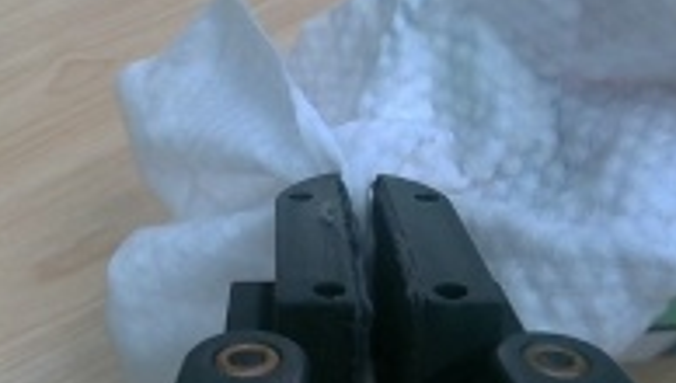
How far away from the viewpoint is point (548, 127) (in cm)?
11.4

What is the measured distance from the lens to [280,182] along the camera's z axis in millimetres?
115

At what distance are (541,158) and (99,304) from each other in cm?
11.4

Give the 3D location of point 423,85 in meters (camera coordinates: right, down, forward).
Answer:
(0.013, -0.016, 0.118)

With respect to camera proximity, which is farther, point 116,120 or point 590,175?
point 116,120

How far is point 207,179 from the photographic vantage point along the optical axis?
0.414ft

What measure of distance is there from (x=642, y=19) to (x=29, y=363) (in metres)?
0.143

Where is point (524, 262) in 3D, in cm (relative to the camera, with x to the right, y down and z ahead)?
(2.5, 1.0, 10.6)

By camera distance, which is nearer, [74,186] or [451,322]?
[451,322]

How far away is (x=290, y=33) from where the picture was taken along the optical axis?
238mm

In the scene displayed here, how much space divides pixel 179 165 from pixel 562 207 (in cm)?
6.4

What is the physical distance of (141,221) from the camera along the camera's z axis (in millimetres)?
193

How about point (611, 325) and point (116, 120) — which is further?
point (116, 120)

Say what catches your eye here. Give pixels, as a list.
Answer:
- crumpled white wipe [594,127]

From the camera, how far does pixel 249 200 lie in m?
0.119

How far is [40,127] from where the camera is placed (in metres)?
0.209

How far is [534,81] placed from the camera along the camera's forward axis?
0.390 ft

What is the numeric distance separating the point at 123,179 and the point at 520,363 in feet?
0.501
